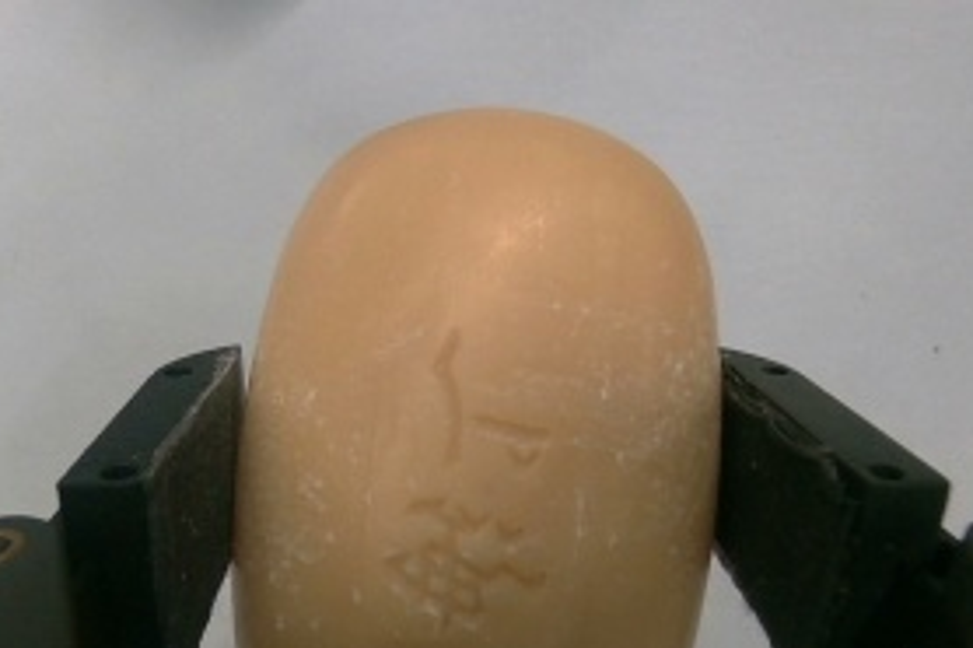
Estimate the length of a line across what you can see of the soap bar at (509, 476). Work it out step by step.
Physical span ≈ 5.6 cm
Edges: (243, 461), (711, 489)
Span in the image = √((711 − 243)² + (489 − 461)²) = 469 px
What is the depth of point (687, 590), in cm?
8.9
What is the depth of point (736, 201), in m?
0.177
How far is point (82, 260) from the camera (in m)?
0.176
